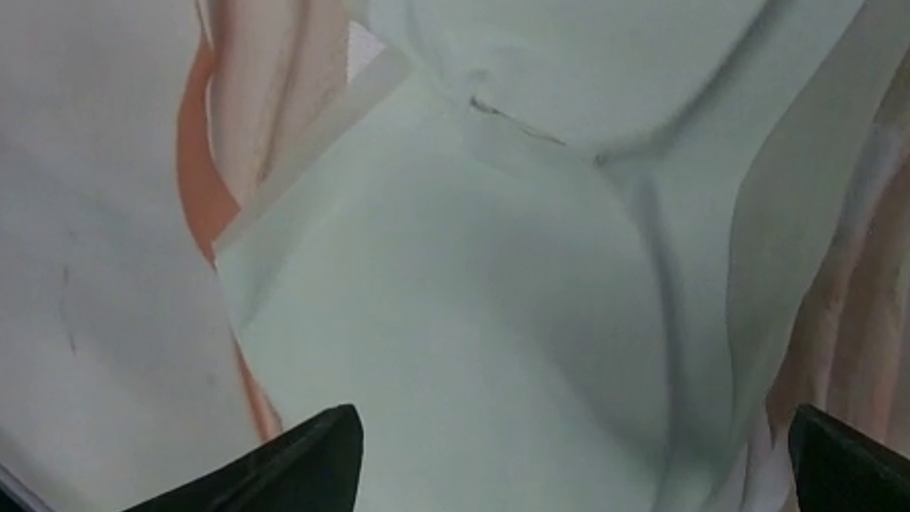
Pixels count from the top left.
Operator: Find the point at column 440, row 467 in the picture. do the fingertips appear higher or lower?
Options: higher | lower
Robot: higher
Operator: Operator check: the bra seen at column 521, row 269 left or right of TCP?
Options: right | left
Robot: left
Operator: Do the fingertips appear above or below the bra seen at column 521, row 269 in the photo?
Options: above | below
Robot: below
